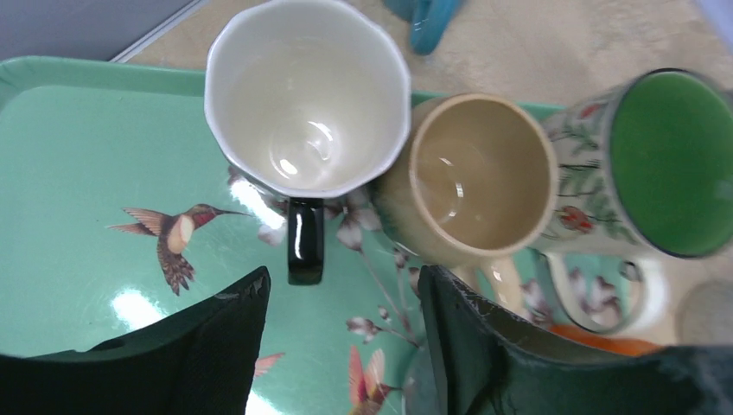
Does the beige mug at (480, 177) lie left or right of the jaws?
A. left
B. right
B. right

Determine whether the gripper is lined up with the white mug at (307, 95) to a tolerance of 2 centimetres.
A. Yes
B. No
B. No

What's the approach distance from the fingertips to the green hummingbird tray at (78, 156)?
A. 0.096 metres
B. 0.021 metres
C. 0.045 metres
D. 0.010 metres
A. 0.096 metres

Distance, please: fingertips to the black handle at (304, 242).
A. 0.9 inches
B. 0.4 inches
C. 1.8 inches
A. 0.9 inches

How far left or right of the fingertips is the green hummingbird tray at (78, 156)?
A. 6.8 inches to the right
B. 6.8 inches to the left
B. 6.8 inches to the left

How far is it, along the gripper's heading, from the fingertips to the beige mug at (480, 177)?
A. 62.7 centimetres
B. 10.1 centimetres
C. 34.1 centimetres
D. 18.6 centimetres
B. 10.1 centimetres

